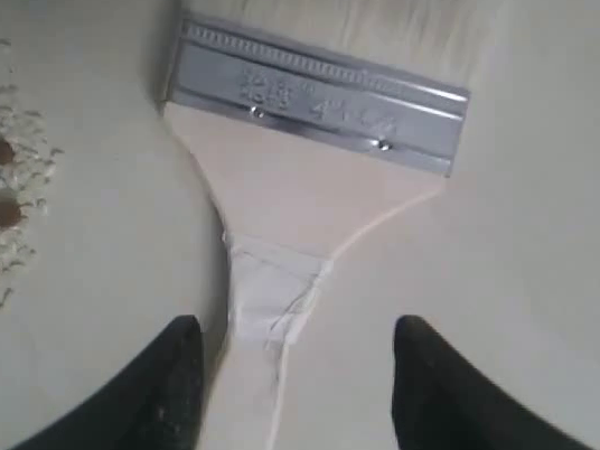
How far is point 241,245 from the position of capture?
185 mm

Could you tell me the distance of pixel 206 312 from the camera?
0.188 metres

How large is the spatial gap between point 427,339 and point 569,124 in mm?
122

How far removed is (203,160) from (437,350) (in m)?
0.108

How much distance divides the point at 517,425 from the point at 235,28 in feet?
0.480

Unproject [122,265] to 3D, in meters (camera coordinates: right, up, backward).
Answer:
(-0.059, -0.014, -0.184)

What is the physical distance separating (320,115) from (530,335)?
10.5 centimetres

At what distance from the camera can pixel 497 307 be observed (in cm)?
19.4

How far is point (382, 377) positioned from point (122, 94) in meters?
0.129

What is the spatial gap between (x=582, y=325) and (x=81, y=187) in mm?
177

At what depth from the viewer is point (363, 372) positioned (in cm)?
19.2

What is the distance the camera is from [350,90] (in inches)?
7.22

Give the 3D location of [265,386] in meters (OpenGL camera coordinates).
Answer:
(-0.012, -0.055, -0.191)

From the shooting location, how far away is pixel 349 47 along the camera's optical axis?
182 mm

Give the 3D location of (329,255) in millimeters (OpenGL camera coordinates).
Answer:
(10, -10, -188)

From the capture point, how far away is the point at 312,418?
0.633 feet

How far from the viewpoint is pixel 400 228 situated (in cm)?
18.9

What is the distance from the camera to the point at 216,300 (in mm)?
188
